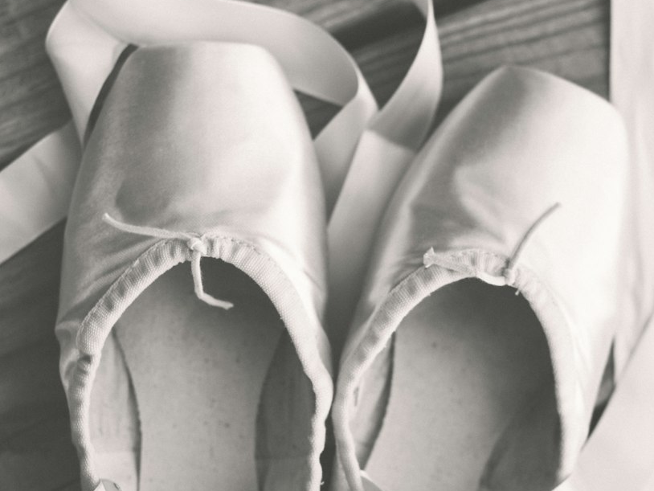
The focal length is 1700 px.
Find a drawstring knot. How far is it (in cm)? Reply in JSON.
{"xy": [191, 246], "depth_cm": 47.5}
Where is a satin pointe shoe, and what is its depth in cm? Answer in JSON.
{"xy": [195, 380], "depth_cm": 52.5}
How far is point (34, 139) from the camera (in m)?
0.545
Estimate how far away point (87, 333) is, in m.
0.478
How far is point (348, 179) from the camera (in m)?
0.540
